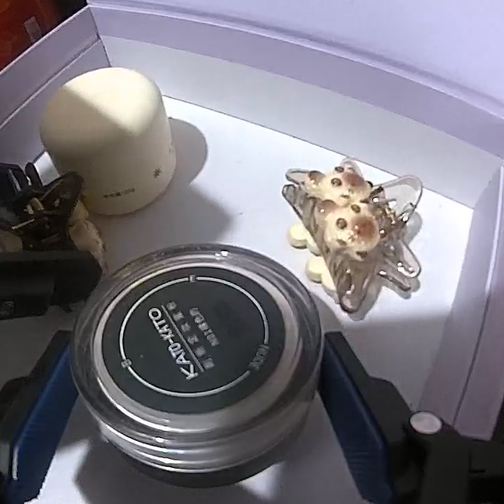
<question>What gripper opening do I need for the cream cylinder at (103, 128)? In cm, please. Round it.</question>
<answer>Roughly 5 cm</answer>
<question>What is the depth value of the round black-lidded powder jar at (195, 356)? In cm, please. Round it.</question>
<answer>Roughly 10 cm</answer>
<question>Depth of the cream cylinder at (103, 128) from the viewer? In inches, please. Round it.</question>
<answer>Roughly 6 in</answer>
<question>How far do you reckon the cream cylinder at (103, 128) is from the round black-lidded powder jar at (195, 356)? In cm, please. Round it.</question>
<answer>Roughly 10 cm</answer>
